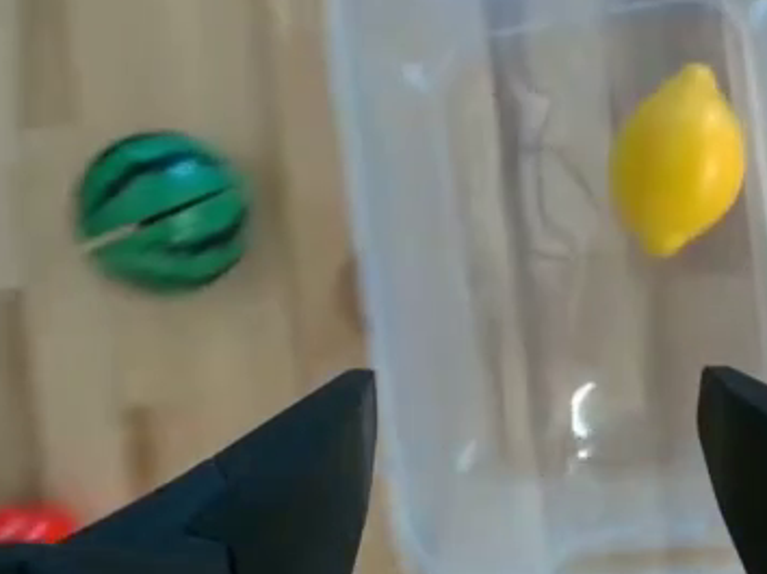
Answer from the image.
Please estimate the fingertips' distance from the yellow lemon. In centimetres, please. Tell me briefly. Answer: The gap is 15.1 centimeters.
